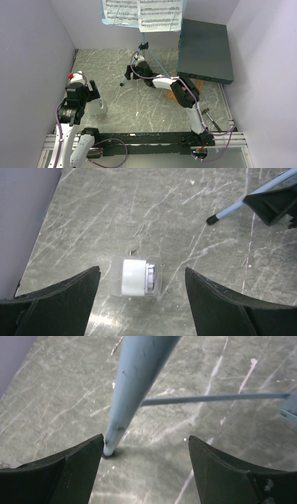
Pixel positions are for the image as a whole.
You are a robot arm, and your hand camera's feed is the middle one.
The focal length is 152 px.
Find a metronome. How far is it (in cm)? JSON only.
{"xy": [136, 277], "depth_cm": 15.5}
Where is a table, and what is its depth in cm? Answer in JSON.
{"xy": [87, 220], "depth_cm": 36.1}
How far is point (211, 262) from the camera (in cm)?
36.9
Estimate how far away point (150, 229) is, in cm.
36.9
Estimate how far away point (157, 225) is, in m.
0.372
